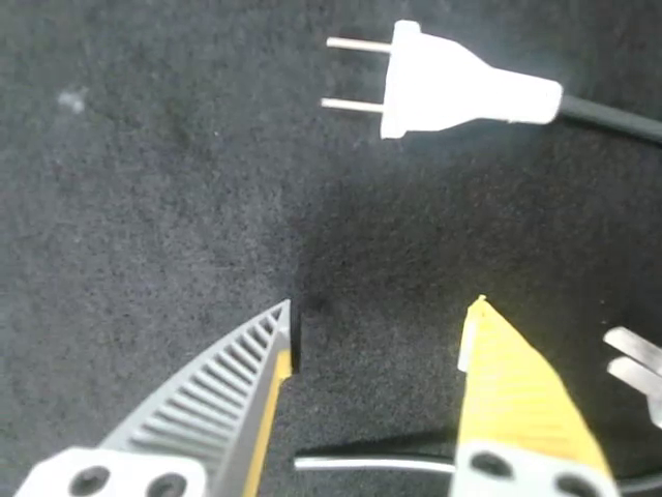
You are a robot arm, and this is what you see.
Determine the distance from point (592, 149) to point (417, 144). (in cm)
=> 4.2
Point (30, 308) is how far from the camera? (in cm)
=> 13.4
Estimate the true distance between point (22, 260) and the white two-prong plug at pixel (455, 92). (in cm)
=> 12.1
